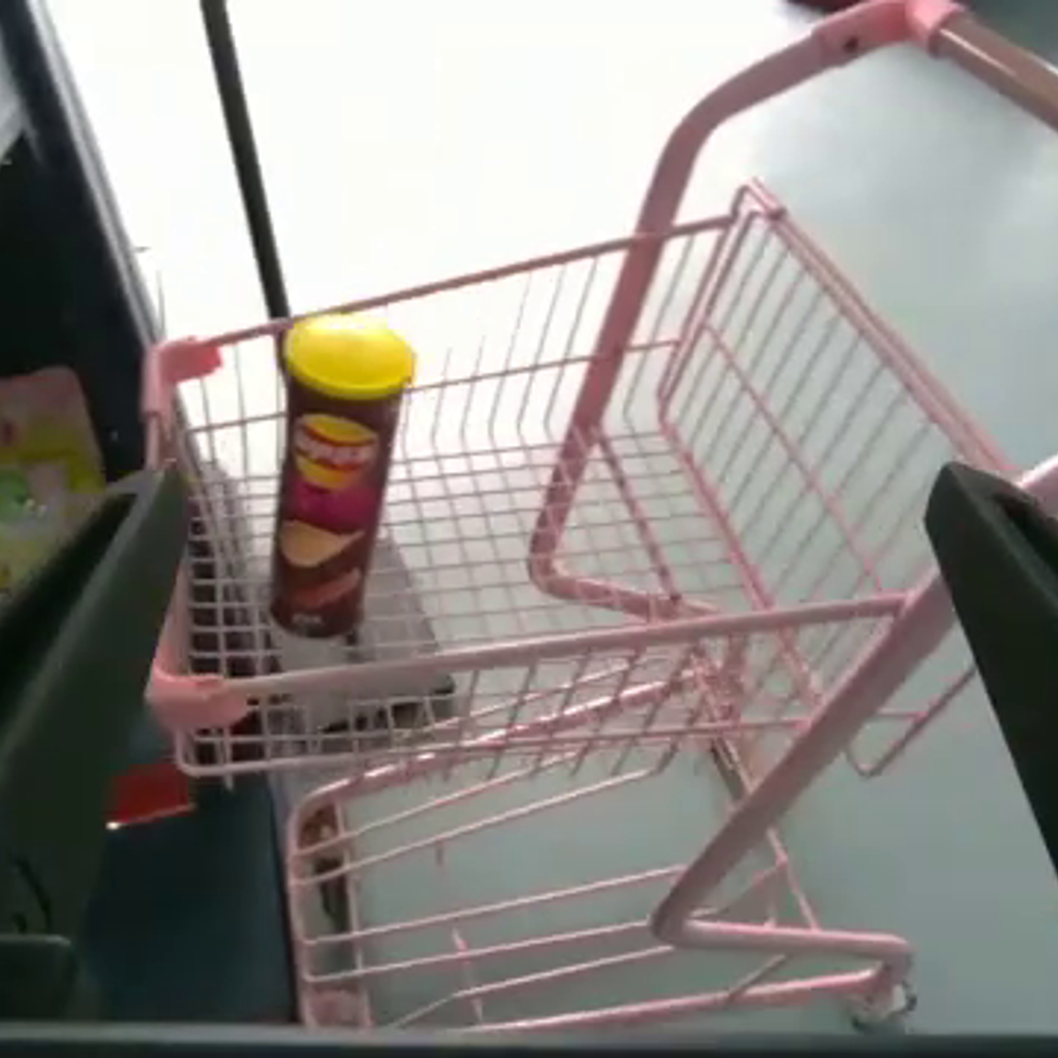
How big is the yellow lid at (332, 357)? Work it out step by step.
Actual size ~ 6.5 cm
Opposite edges: (286, 357), (412, 357)
Apparent size = 412 - 286 = 126 px
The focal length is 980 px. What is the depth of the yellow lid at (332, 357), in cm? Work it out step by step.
Depth = focal length * actual size / apparent size = 980 * 6.5 / 126 = 50.6 cm
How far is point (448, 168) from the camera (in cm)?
233.5
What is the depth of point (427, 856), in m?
1.136
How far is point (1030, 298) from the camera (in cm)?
202.3
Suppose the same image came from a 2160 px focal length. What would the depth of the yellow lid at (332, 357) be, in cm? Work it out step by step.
Depth = focal length * actual size / apparent size = 2160 * 6.5 / 126 = 111.4 cm
